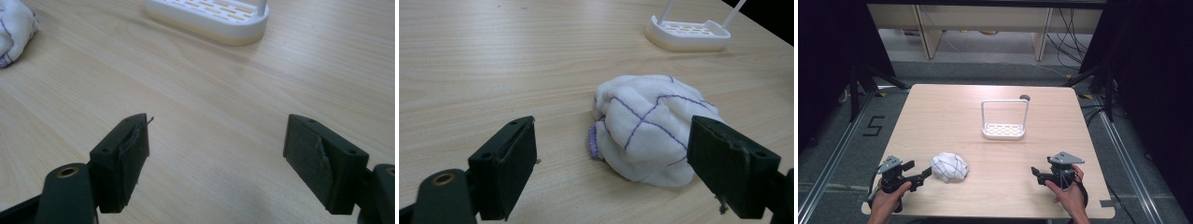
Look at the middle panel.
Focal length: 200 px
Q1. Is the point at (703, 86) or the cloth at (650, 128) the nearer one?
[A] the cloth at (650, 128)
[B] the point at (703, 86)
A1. [A] the cloth at (650, 128)

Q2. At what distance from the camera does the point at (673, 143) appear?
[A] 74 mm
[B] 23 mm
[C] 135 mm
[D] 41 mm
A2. [C] 135 mm

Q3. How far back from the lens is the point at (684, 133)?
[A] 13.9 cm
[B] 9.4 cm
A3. [A] 13.9 cm

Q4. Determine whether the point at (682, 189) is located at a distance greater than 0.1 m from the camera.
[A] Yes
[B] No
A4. [A] Yes

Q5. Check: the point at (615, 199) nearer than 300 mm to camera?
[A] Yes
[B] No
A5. [A] Yes

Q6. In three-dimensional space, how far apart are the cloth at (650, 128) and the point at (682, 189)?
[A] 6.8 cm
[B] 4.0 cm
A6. [A] 6.8 cm

